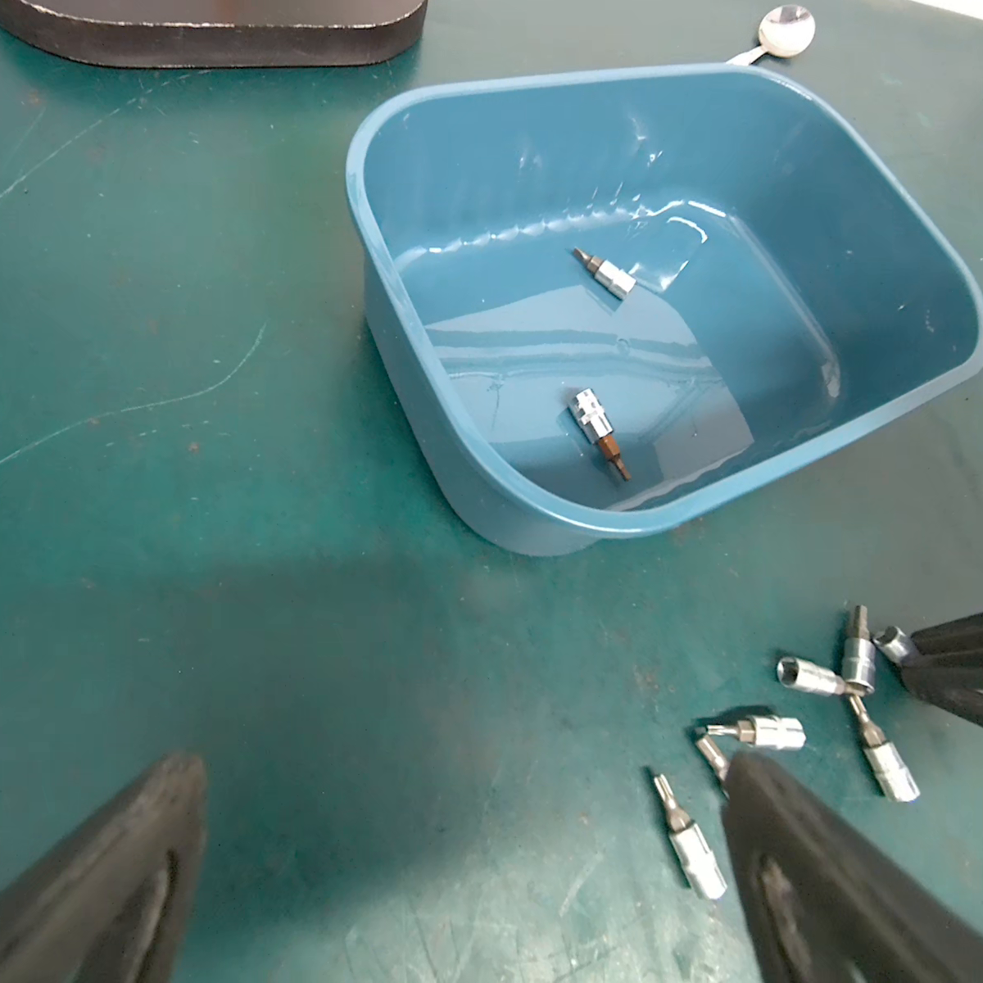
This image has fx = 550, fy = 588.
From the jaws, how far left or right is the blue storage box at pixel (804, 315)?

6.8 in to the right

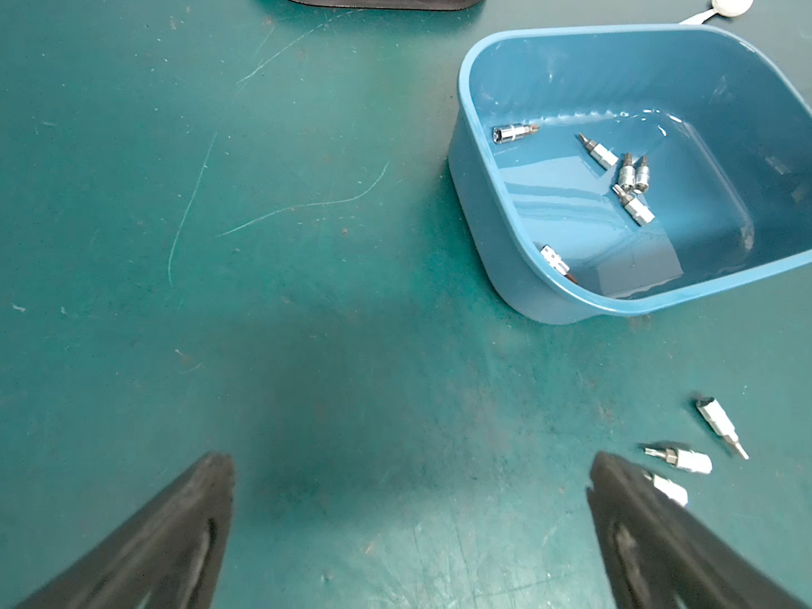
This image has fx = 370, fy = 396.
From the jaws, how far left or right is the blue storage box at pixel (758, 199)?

9.8 in to the right

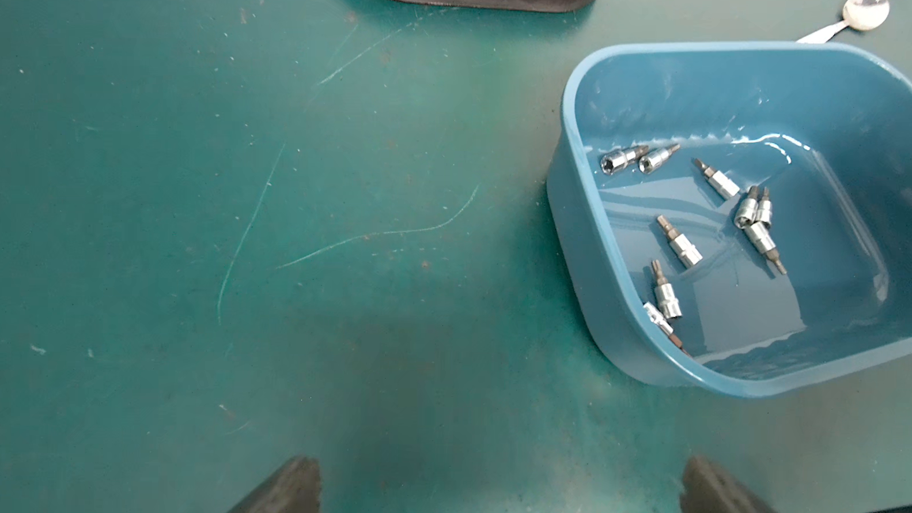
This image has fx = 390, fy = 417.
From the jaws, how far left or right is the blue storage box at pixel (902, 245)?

9.8 in to the right

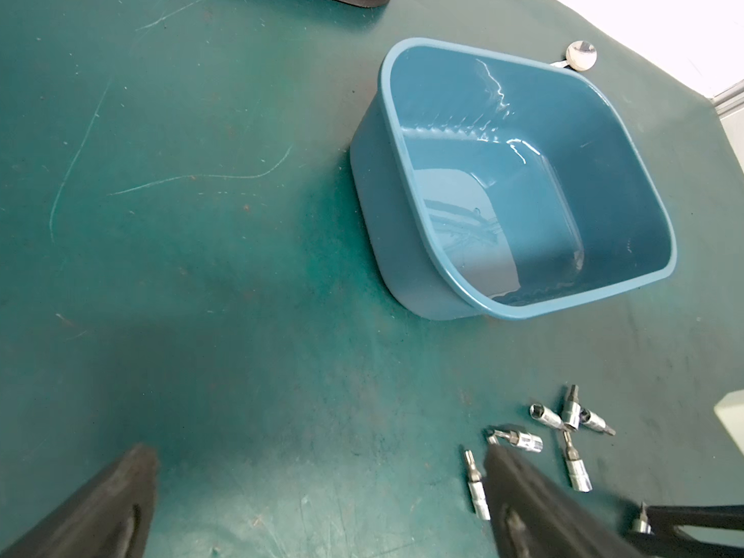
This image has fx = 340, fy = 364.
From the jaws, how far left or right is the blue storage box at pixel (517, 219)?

6.3 in to the right

